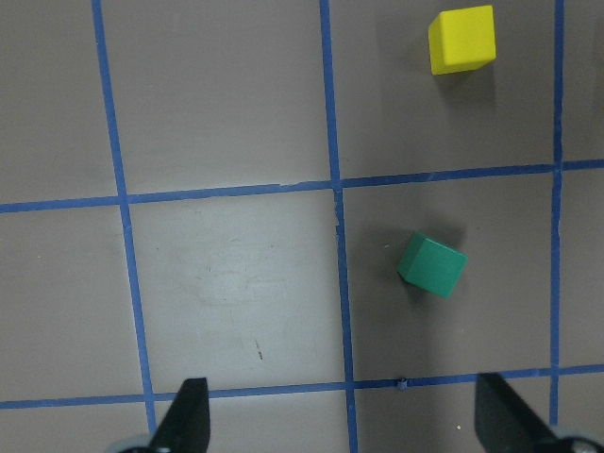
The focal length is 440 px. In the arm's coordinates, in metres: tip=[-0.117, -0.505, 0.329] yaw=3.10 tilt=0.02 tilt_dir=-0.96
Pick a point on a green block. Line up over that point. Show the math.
Green block: pixel (430, 264)
Spot straight below the gripper: (320, 248)
Offset right in the picture ≈ 0.111 m
Offset up in the picture ≈ -0.010 m
Picture right, in the arm's axes = (cos(yaw), sin(yaw)) = (cos(3.10), sin(3.10)) = (-0.999, 0.042)
Picture up, in the arm's axes = (-sin(yaw), cos(yaw)) = (-0.042, -0.999)
Move = offset right × picture right + offset up × picture up = 0.111 × (-0.999, 0.042) + (-0.010) × (-0.042, -0.999) = (-0.110, 0.015) m
Goal = tip + move = (-0.117, -0.505) + (-0.110, 0.015) = (-0.227, -0.490) m
Length of the move = √((-0.110)² + 0.015²) = 0.111 m
Already lined up (within 0.02 m)? 0.111 ≥ 0.02, so no
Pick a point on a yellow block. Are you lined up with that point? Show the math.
Yellow block: pixel (460, 33)
Spot straight below the gripper: (320, 248)
Offset right in the picture ≈ 0.135 m
Offset up in the picture ≈ 0.213 m
Picture right, in the arm's axes = (cos(yaw), sin(yaw)) = (cos(3.10), sin(3.10)) = (-0.999, 0.042)
Picture up, in the arm's axes = (-sin(yaw), cos(yaw)) = (-0.042, -0.999)
Move = offset right × picture right + offset up × picture up = 0.135 × (-0.999, 0.042) + 0.213 × (-0.042, -0.999) = (-0.144, -0.207) m
Goal = tip + move = (-0.117, -0.505) + (-0.144, -0.207) = (-0.261, -0.712) m
Length of the move = √((-0.144)² + (-0.207)²) = 0.252 m
Lined up (within 0.02 m)? 0.252 ≥ 0.02, so no
